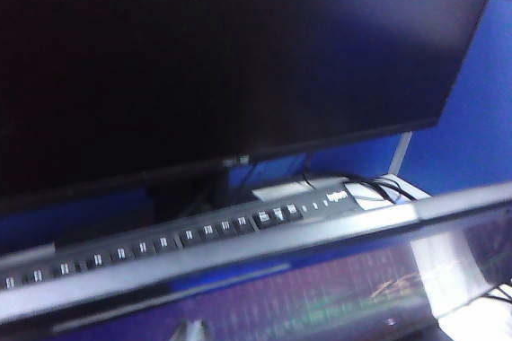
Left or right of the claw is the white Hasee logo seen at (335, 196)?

right

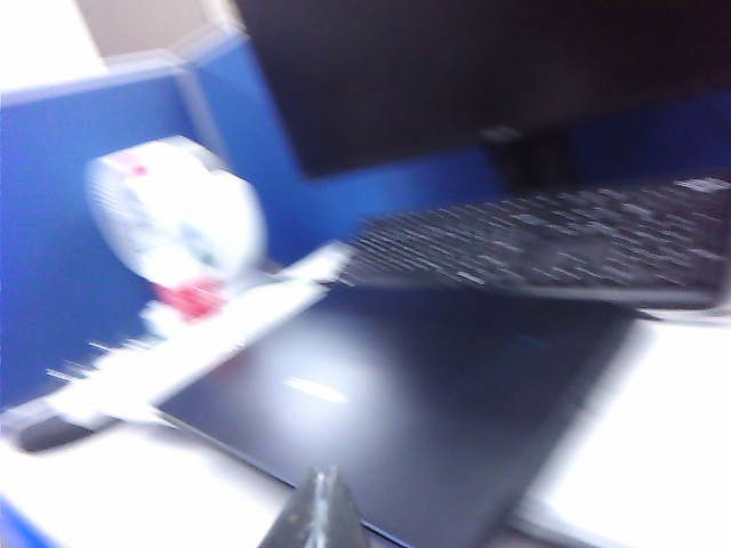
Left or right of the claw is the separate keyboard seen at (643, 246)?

right

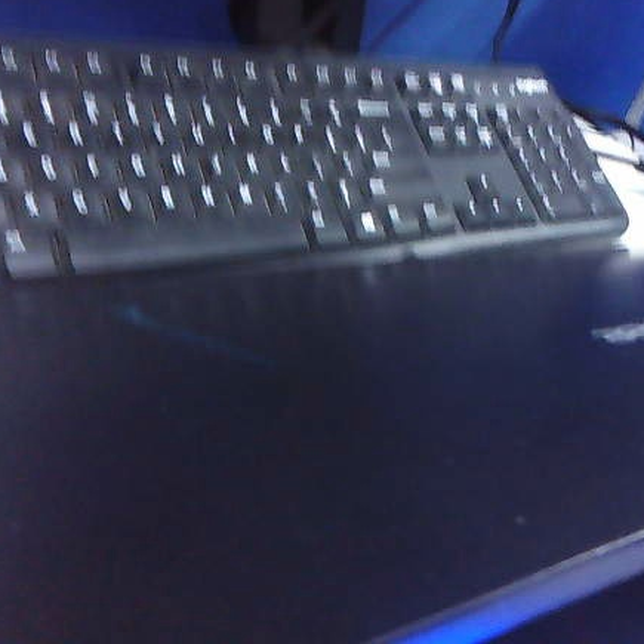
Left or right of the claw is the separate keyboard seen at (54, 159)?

left

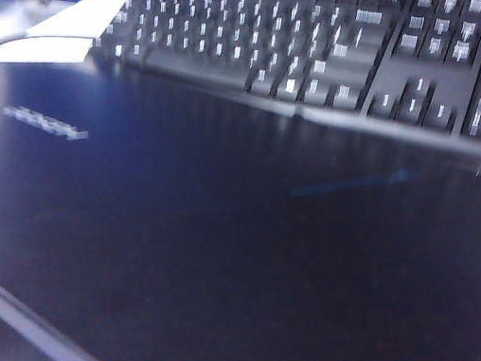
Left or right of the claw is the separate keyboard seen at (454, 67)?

right

